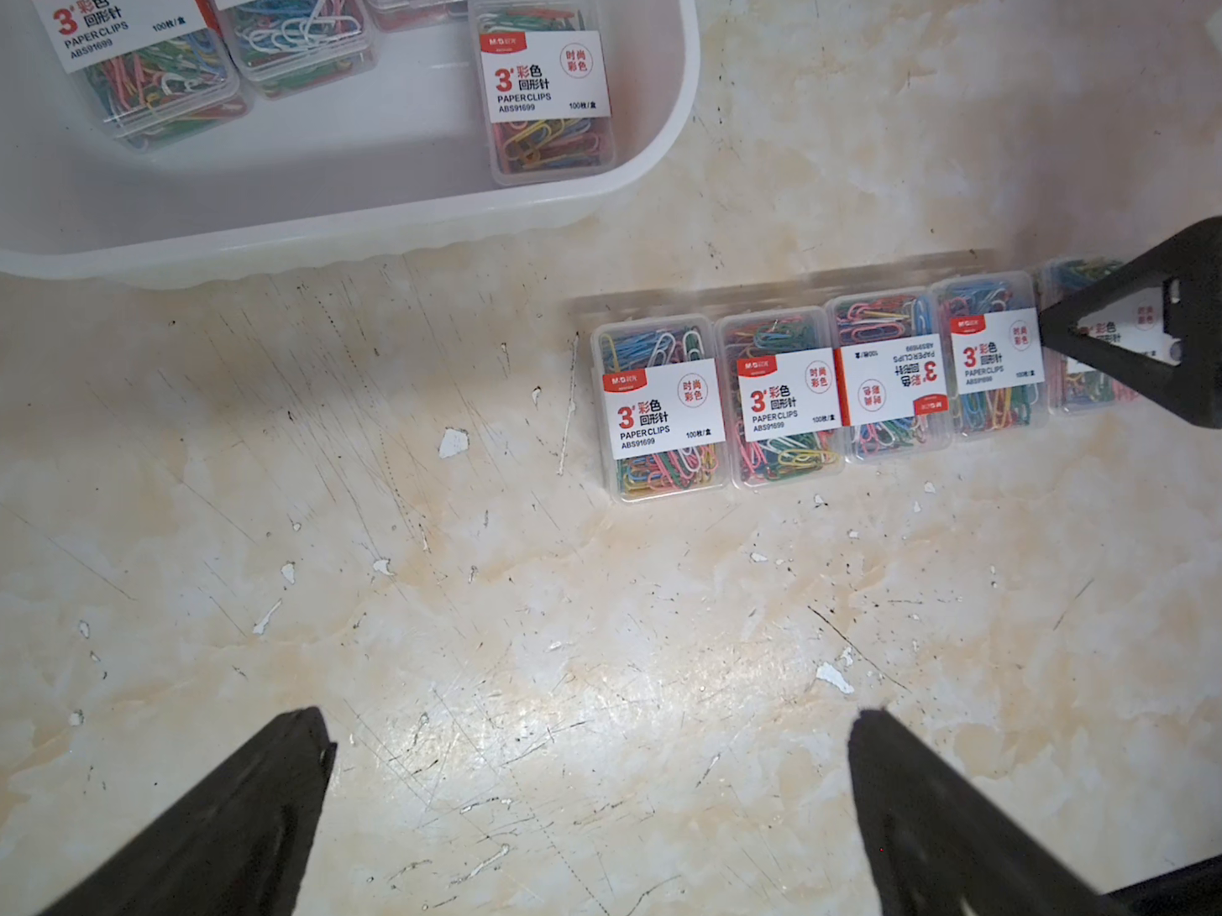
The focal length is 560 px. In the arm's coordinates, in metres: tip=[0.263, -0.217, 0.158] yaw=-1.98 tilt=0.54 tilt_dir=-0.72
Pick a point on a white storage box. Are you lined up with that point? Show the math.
White storage box: pixel (285, 233)
Going straight down, the gripper lands at: (513, 572)
Gap right in the image ≈ -0.072 m
Gap up in the image ≈ 0.107 m
Image right, in the arm's axes = (cos(yaw), sin(yaw)) = (cos(-1.98), sin(-1.98)) = (-0.398, -0.917)
Image up, in the arm's axes = (-sin(yaw), cos(yaw)) = (0.917, -0.398)
Move = gap right × image right + gap up × image up = -0.072 × (-0.398, -0.917) + 0.107 × (0.917, -0.398) = (0.127, 0.023) m
Target = tip + move = (0.263, -0.217) + (0.127, 0.023) = (0.390, -0.194) m
Distance to move = √(0.127² + 0.023²) = 0.129 m
Lined up (within 0.02 m)? 0.129 ≥ 0.02, so no
